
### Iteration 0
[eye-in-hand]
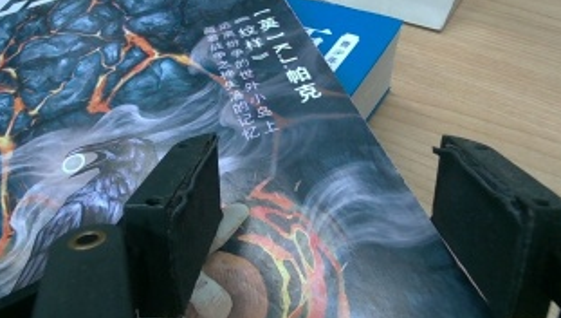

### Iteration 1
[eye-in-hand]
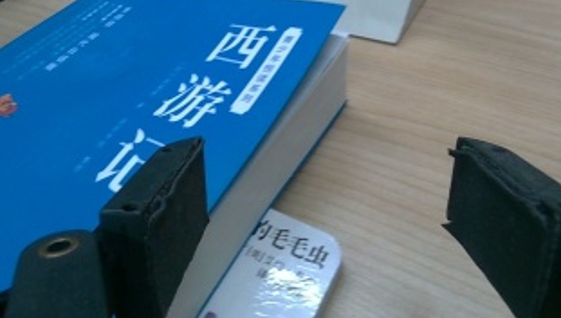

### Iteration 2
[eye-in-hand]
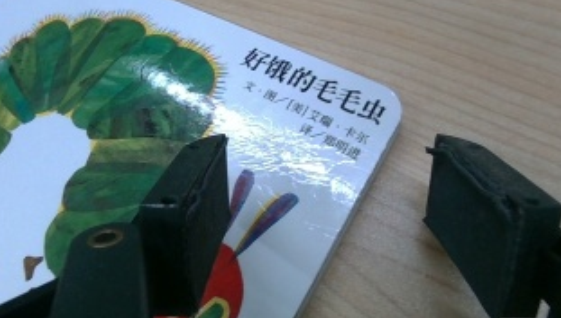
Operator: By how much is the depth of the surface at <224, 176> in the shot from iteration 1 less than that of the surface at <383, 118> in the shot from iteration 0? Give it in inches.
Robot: 2.3 inches

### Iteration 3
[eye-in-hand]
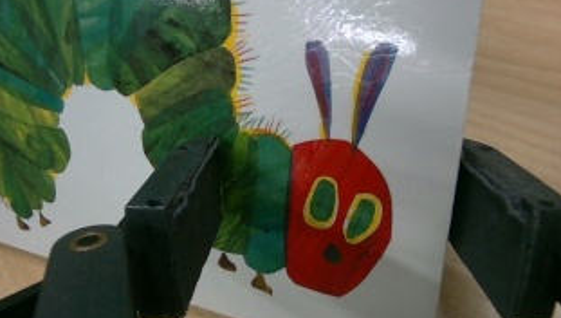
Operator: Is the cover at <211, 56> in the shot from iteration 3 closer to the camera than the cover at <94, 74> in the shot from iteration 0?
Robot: yes

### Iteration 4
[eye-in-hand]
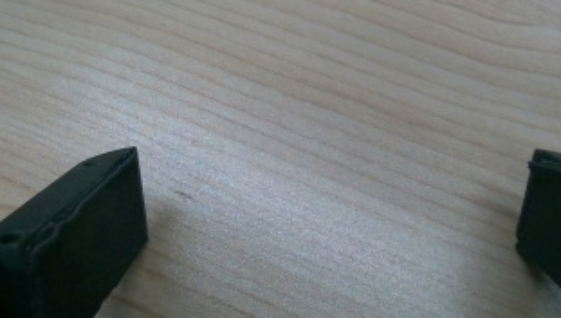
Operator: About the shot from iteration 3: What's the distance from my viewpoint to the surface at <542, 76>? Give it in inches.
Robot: 5.6 inches
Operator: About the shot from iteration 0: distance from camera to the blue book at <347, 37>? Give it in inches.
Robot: 6.3 inches
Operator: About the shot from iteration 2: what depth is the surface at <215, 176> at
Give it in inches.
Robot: 3.2 inches
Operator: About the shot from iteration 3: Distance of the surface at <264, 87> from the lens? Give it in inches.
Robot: 3.2 inches
